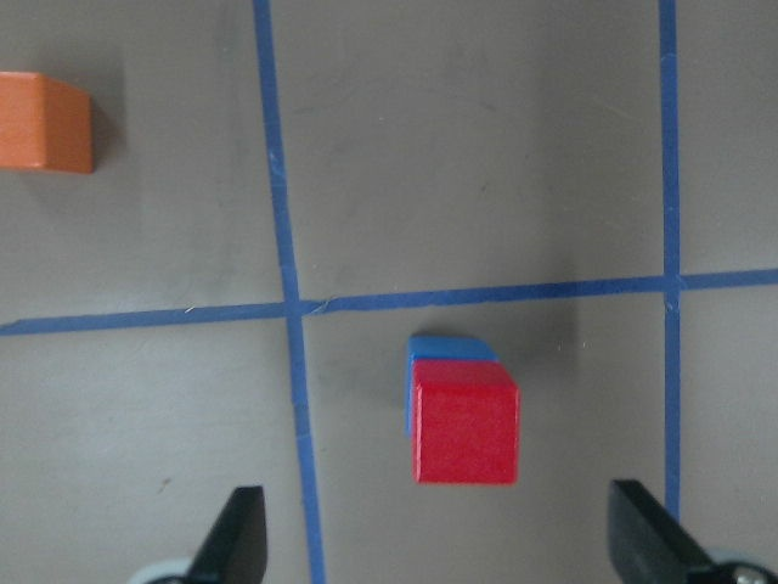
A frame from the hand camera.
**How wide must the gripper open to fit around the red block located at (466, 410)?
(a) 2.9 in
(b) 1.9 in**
(b)

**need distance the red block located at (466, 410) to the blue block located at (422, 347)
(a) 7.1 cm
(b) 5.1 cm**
(a)

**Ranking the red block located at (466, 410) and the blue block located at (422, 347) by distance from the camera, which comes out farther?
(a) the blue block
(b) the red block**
(a)

